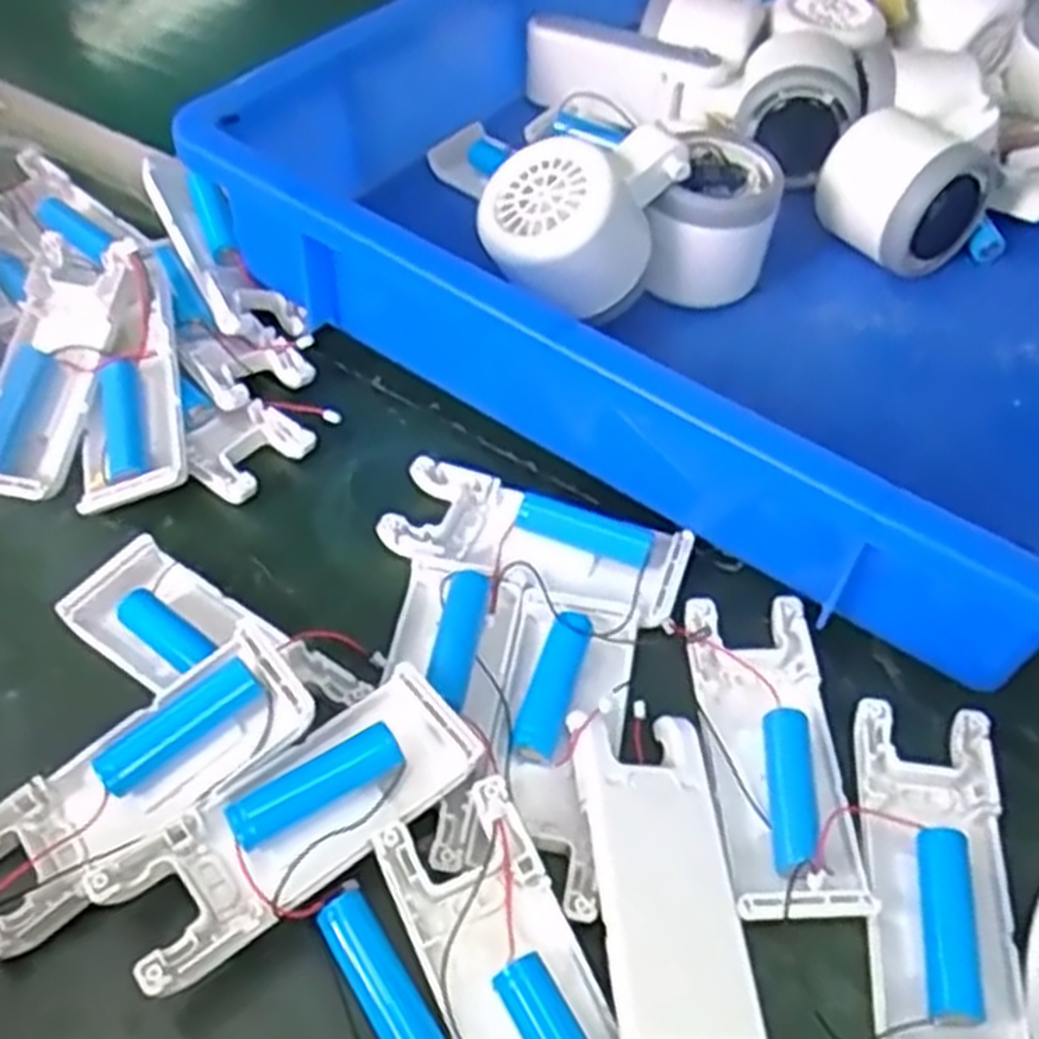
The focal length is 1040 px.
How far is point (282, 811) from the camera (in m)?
0.28
